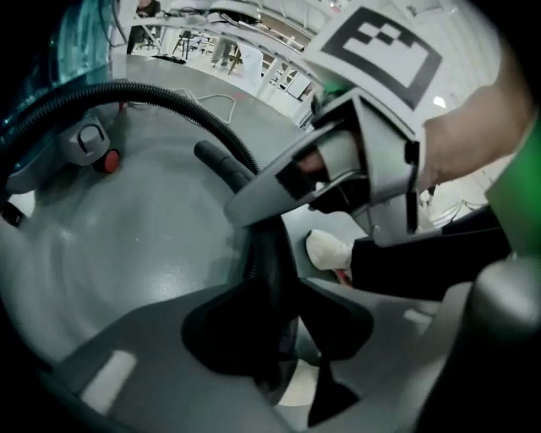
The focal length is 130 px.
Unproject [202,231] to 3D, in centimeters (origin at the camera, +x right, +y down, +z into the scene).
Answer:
(-12.3, 2.6, 20.1)

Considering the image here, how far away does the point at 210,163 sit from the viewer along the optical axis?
0.140 m

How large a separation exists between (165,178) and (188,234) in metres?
0.122

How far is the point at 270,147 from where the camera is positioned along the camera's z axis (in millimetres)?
428

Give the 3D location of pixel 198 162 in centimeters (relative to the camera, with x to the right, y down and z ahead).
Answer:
(-17.0, -12.0, 24.8)

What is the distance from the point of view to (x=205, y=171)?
0.251 metres

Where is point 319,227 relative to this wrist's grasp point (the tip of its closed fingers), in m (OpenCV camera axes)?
(0.130, -0.018, 0.265)

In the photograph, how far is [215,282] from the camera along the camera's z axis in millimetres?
179

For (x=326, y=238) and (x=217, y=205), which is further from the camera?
(x=326, y=238)

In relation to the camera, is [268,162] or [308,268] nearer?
[308,268]

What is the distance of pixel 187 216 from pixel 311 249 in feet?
0.874

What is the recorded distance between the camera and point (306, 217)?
363 mm

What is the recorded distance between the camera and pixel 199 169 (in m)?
0.243

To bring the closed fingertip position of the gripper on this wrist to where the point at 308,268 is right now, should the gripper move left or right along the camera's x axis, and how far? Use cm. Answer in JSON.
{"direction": "right", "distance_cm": 7.3}

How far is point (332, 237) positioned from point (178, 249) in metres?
0.327

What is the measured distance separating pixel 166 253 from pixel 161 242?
0.019 m

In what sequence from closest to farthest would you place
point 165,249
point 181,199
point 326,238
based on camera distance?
point 165,249 → point 181,199 → point 326,238

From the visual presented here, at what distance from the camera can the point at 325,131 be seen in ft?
0.227

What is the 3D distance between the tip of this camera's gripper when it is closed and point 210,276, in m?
0.135

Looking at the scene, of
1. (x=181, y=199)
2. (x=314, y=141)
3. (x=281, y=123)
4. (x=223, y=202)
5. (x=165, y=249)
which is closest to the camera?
(x=314, y=141)

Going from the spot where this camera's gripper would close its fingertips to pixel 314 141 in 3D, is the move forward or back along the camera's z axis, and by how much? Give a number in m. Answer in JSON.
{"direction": "back", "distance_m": 0.037}

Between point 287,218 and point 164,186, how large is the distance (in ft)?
0.911

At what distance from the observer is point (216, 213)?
0.228 meters

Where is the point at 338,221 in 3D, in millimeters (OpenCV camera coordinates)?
(249, 19, 465)

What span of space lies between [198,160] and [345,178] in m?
0.298

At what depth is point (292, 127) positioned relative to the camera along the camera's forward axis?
0.665m

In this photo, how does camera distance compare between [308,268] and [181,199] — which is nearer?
[181,199]
